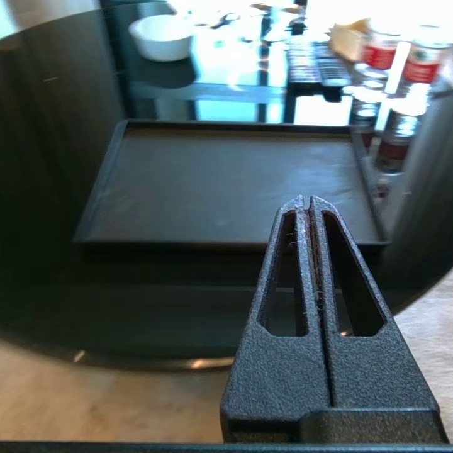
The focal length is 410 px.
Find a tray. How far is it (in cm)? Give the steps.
Position in the image: (197, 181)
Edge pixels: (95, 181), (367, 187)
Size in the image = sqrt((367 - 95)^2 + (187 - 181)^2) = 272 px
True size ≈ 37.2 cm
Depth = focal length * true size / size in the image = 410 * 37.2 / 272 = 56.1 cm
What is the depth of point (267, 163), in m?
0.594
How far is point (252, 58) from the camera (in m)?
0.849
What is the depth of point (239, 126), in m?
0.645
